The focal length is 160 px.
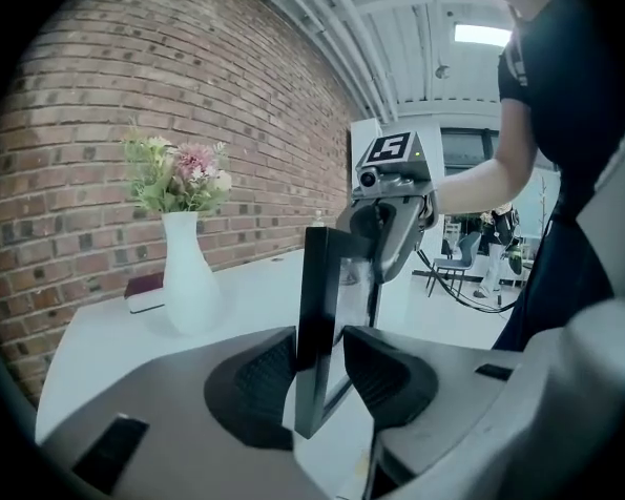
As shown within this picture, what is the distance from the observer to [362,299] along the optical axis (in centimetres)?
12.8

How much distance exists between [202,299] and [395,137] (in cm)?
36.8

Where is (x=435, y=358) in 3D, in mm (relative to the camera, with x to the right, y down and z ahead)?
(53, 49, 51)

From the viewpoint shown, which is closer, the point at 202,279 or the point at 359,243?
the point at 359,243

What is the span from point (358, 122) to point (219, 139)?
1.445 metres

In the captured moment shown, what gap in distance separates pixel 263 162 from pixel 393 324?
791 mm

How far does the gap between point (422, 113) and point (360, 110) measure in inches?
45.97

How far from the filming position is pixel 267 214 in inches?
29.34

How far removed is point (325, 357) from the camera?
0.329 ft

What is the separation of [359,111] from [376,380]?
8.723 ft

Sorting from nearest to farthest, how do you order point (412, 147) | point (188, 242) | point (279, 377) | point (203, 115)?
1. point (279, 377)
2. point (412, 147)
3. point (188, 242)
4. point (203, 115)

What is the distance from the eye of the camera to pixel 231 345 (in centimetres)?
7.5

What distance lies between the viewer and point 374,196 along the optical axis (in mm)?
180

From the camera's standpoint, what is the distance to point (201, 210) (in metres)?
0.236

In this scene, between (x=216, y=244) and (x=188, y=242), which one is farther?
(x=216, y=244)

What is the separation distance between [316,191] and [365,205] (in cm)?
96.2

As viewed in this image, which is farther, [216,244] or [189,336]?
[216,244]

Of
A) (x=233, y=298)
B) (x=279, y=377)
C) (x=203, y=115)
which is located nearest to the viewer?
(x=279, y=377)

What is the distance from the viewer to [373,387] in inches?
2.92

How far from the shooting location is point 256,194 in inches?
26.81

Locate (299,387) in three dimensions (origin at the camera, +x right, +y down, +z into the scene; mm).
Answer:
(-11, 104, 99)

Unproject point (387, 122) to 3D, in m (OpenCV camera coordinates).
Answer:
(1.201, -2.094, 1.991)

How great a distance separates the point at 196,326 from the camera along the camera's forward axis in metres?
0.215
